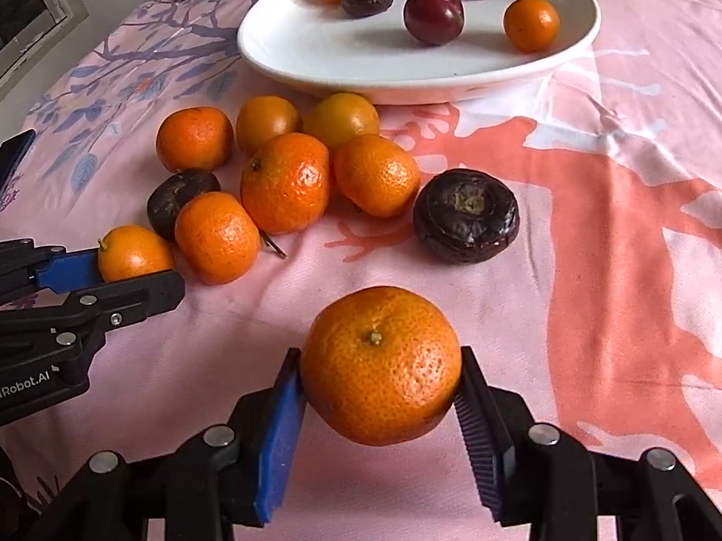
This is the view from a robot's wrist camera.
If the red plum rolls and bumps the small orange seen at (133, 252), does the small orange seen at (133, 252) get pushed right or left as the camera sees it?
[A] left
[B] right
[A]
Trimming the image from the top edge downward, which of the red plum or the larger dimpled mandarin seen at (380, 364) stays visible longer?
[A] the red plum
[B] the larger dimpled mandarin
[B]
If you extend the line from the red plum through the small orange seen at (133, 252) beyond the small orange seen at (133, 252), does it keep heading right or left horizontally?
[A] left
[B] right
[A]
Looking from the bottom of the picture upward, is the larger dimpled mandarin seen at (380, 364) seen earlier than the red plum?
[A] no
[B] yes
[B]
